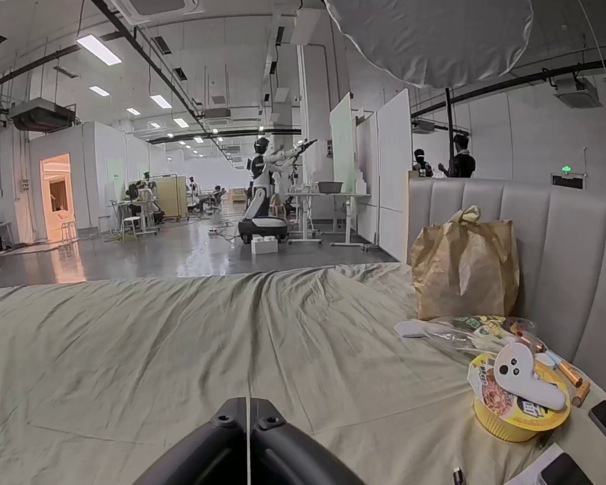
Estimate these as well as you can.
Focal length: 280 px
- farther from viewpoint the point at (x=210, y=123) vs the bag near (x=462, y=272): the point at (x=210, y=123)
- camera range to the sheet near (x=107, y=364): 41.7 centimeters
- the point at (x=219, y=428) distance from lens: 7.4 centimeters
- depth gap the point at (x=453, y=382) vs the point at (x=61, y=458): 22.6 centimeters
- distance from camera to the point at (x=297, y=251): 365.5 centimeters
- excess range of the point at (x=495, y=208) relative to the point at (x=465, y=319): 15.3 centimeters
